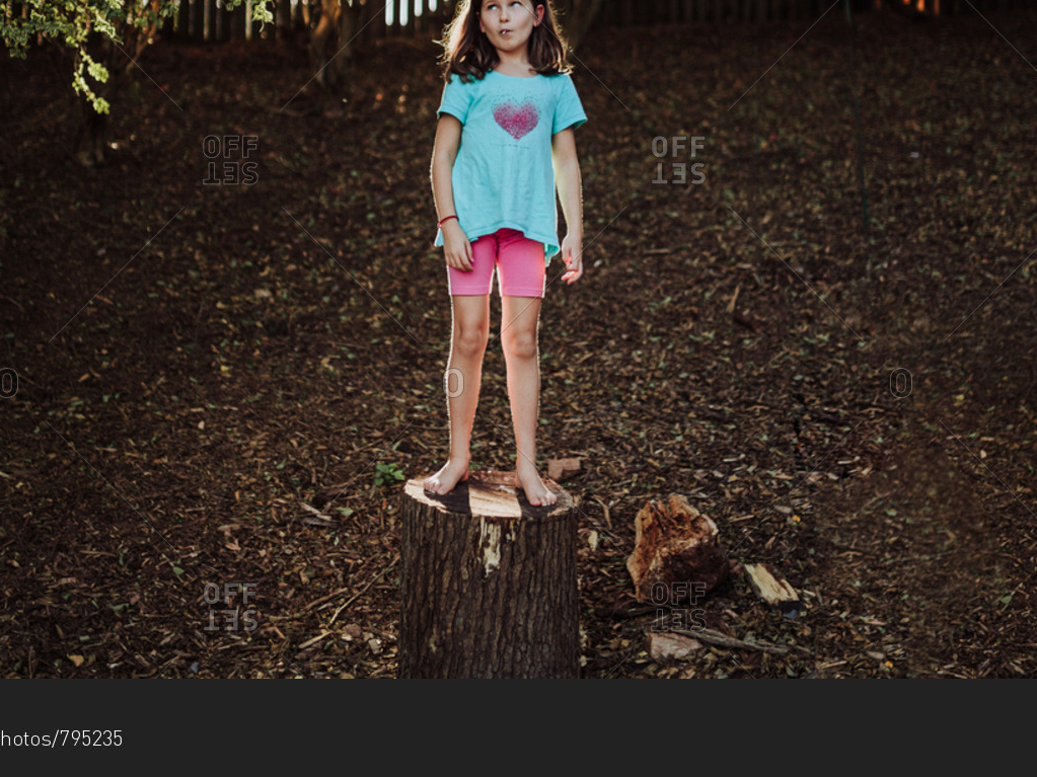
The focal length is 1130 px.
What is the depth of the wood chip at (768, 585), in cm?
466.4
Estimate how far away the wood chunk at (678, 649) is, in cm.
438.7
